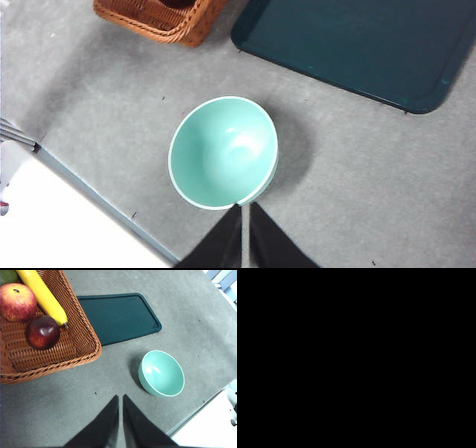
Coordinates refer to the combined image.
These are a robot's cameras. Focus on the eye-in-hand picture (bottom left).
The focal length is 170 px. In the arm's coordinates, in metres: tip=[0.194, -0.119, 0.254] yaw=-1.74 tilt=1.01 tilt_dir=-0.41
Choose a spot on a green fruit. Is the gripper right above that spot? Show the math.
Green fruit: at (7, 275)
Where the gripper would land: (75, 445)
Error right in the image: about -0.192 m
Error up in the image: about 0.289 m
Image right, in the arm's axes = (cos(yaw), sin(yaw)) = (cos(-1.74), sin(-1.74)) = (-0.168, -0.986)
Image up, in the arm's axes = (-sin(yaw), cos(yaw)) = (0.986, -0.168)
Move = error right * image right + error up * image up = -0.192 * (-0.168, -0.986) + 0.289 * (0.986, -0.168) = (0.317, 0.141) m
Goal = tip + move = (0.194, -0.119) + (0.317, 0.141) = (0.511, 0.022) m
Length of the move = sqrt(0.317^2 + 0.141^2) = 0.347 m
Lined up (within 0.02 m)? 0.347 >= 0.02, so no
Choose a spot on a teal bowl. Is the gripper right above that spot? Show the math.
Teal bowl: at (161, 373)
Where the gripper would land: (75, 445)
Error right in the image: about 0.203 m
Error up in the image: about 0.183 m
Image right, in the arm's axes = (cos(yaw), sin(yaw)) = (cos(-1.74), sin(-1.74)) = (-0.168, -0.986)
Image up, in the arm's axes = (-sin(yaw), cos(yaw)) = (0.986, -0.168)
Move = error right * image right + error up * image up = 0.203 * (-0.168, -0.986) + 0.183 * (0.986, -0.168) = (0.146, -0.231) m
Goal = tip + move = (0.194, -0.119) + (0.146, -0.231) = (0.340, -0.350) m
Length of the move = sqrt(0.146^2 + (-0.231)^2) = 0.273 m
Lined up (within 0.02 m)? 0.273 >= 0.02, so no
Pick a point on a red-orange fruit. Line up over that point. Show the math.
Red-orange fruit: at (18, 302)
Where the gripper would land: (75, 445)
Error right in the image: about -0.150 m
Error up in the image: about 0.218 m
Image right, in the arm's axes = (cos(yaw), sin(yaw)) = (cos(-1.74), sin(-1.74)) = (-0.168, -0.986)
Image up, in the arm's axes = (-sin(yaw), cos(yaw)) = (0.986, -0.168)
Move = error right * image right + error up * image up = -0.150 * (-0.168, -0.986) + 0.218 * (0.986, -0.168) = (0.240, 0.111) m
Goal = tip + move = (0.194, -0.119) + (0.240, 0.111) = (0.434, -0.008) m
Length of the move = sqrt(0.240^2 + 0.111^2) = 0.264 m
Already lined up (within 0.02 m)? 0.264 >= 0.02, so no
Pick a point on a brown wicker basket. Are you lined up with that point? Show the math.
Brown wicker basket: at (79, 341)
Where the gripper would land: (75, 445)
Error right in the image: about -0.028 m (measured parallel to the ground, though from here the point appears right of the landing spot)
Error up in the image: about 0.204 m
Image right, in the arm's axes = (cos(yaw), sin(yaw)) = (cos(-1.74), sin(-1.74)) = (-0.168, -0.986)
Image up, in the arm's axes = (-sin(yaw), cos(yaw)) = (0.986, -0.168)
Move = error right * image right + error up * image up = -0.028 * (-0.168, -0.986) + 0.204 * (0.986, -0.168) = (0.206, -0.007) m
Goal = tip + move = (0.194, -0.119) + (0.206, -0.007) = (0.400, -0.126) m
Length of the move = sqrt(0.206^2 + (-0.007)^2) = 0.206 m
Lined up (within 0.02 m)? 0.206 >= 0.02, so no
